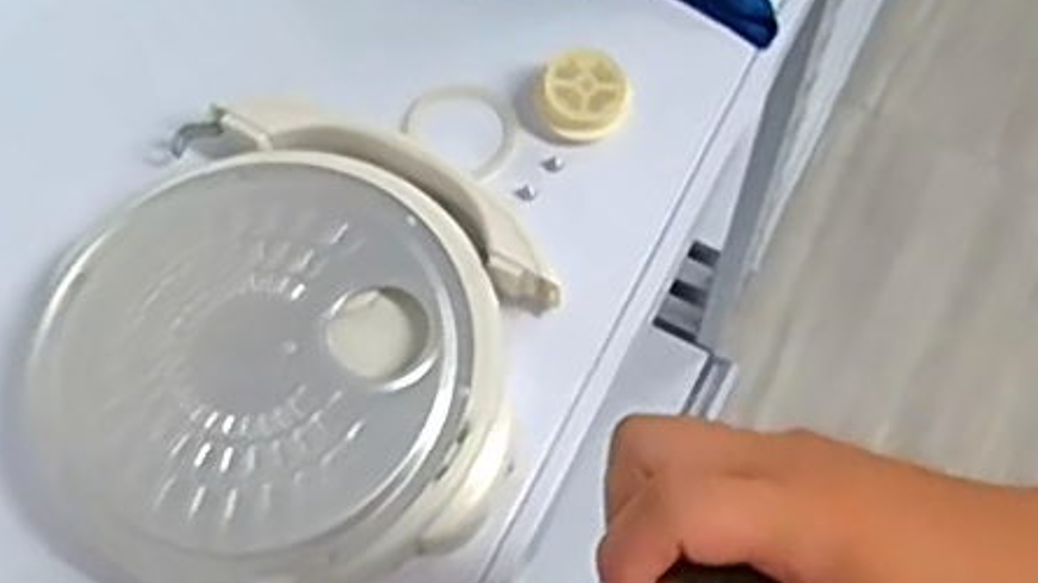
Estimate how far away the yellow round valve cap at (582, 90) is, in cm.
65.8
